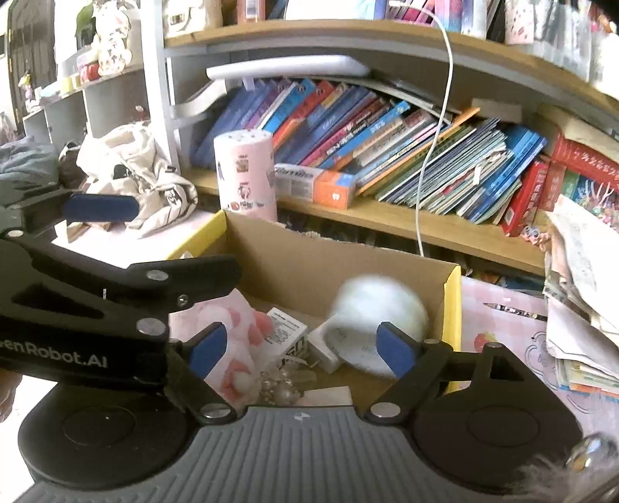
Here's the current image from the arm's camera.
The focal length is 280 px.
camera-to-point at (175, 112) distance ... 453 millimetres
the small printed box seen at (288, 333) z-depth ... 246 millimetres
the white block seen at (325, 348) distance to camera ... 251 millimetres
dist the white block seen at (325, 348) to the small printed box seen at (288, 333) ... 37 millimetres
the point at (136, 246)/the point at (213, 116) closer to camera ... the point at (136, 246)
